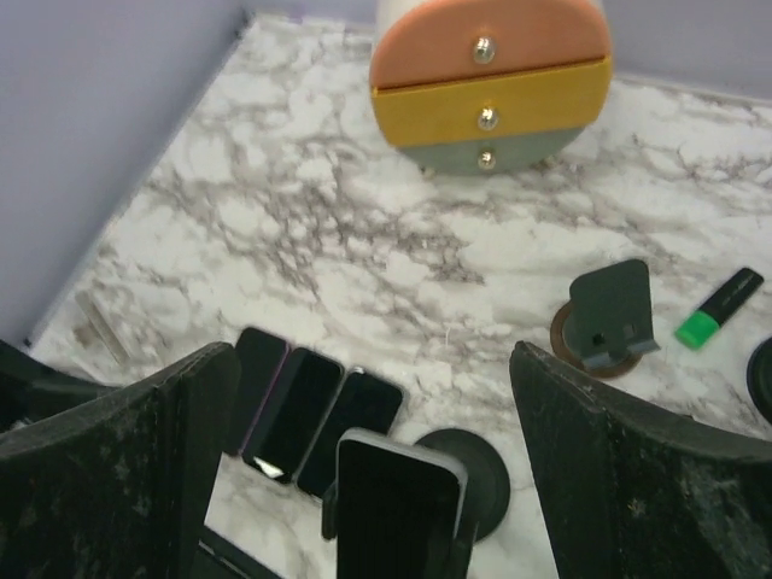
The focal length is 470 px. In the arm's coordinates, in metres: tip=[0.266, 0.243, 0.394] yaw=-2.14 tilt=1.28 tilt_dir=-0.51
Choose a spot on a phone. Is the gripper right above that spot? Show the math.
Phone: pixel (401, 491)
Going straight down, the gripper lands at: (459, 452)
Gap right in the image: about -0.016 m
Gap up in the image: about -0.039 m
Image right, in the arm's axes = (cos(yaw), sin(yaw)) = (cos(-2.14), sin(-2.14)) = (-0.539, -0.842)
Image up, in the arm's axes = (-sin(yaw), cos(yaw)) = (0.842, -0.539)
Move = gap right * image right + gap up * image up = -0.016 * (-0.539, -0.842) + (-0.039) * (0.842, -0.539) = (-0.024, 0.034) m
New position = tip + move = (0.266, 0.243) + (-0.024, 0.034) = (0.242, 0.277) m
Length of the move = sqrt((-0.024)^2 + 0.034^2) = 0.042 m
Lined up (within 0.02 m)? 0.042 >= 0.02, so no
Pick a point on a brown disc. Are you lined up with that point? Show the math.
Brown disc: pixel (559, 344)
Going straight down, the gripper lands at: (459, 452)
Gap right in the image: about 0.112 m
Gap up in the image: about 0.106 m
Image right, in the arm's axes = (cos(yaw), sin(yaw)) = (cos(-2.14), sin(-2.14)) = (-0.539, -0.842)
Image up, in the arm's axes = (-sin(yaw), cos(yaw)) = (0.842, -0.539)
Move = gap right * image right + gap up * image up = 0.112 * (-0.539, -0.842) + 0.106 * (0.842, -0.539) = (0.029, -0.151) m
New position = tip + move = (0.266, 0.243) + (0.029, -0.151) = (0.295, 0.092) m
Length of the move = sqrt(0.029^2 + (-0.151)^2) = 0.154 m
Lined up (within 0.02 m)? 0.154 >= 0.02, so no
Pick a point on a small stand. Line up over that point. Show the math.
Small stand: pixel (601, 332)
Going straight down, the gripper lands at: (459, 452)
Gap right in the image: about 0.140 m
Gap up in the image: about 0.094 m
Image right, in the arm's axes = (cos(yaw), sin(yaw)) = (cos(-2.14), sin(-2.14)) = (-0.539, -0.842)
Image up, in the arm's axes = (-sin(yaw), cos(yaw)) = (0.842, -0.539)
Move = gap right * image right + gap up * image up = 0.140 * (-0.539, -0.842) + 0.094 * (0.842, -0.539) = (0.004, -0.169) m
New position = tip + move = (0.266, 0.243) + (0.004, -0.169) = (0.270, 0.074) m
Length of the move = sqrt(0.004^2 + (-0.169)^2) = 0.169 m
Lined up already (within 0.02 m)? 0.169 >= 0.02, so no
